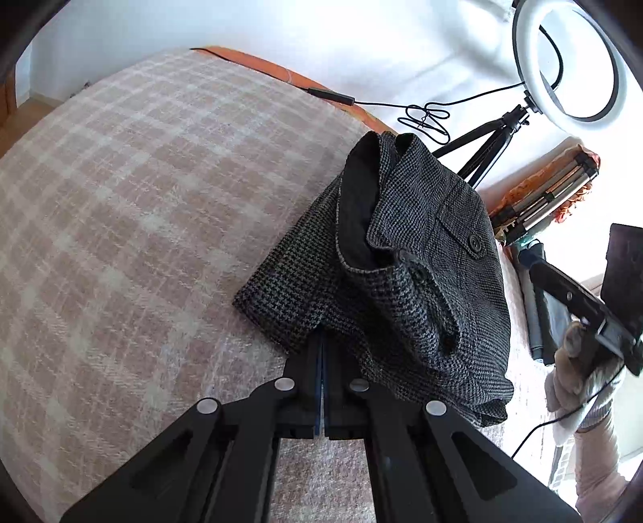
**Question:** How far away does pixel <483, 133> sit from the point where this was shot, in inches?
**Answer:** Approximately 9.4 inches.

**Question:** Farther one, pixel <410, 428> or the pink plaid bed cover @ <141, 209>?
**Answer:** That's the pink plaid bed cover @ <141, 209>.

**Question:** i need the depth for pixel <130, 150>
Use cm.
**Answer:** Somewhere near 11.3 centimeters.

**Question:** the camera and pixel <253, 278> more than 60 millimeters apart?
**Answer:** Yes

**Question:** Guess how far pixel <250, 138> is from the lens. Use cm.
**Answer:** Its depth is about 17.0 centimeters.

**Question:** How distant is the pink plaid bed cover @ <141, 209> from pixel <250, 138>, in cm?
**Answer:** 10.5 centimeters or so.

